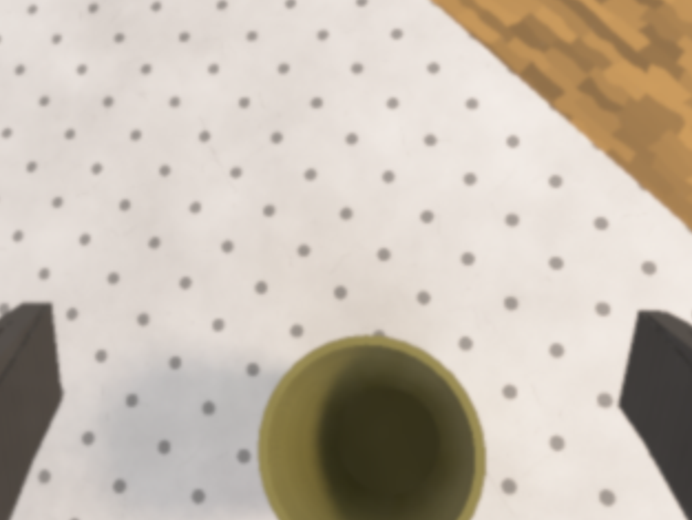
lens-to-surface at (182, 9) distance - 359 mm
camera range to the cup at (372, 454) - 301 mm
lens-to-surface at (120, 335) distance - 328 mm
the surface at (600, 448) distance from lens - 296 mm
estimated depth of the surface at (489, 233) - 317 mm
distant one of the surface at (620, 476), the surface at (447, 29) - the surface at (447, 29)
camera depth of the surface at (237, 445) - 312 mm
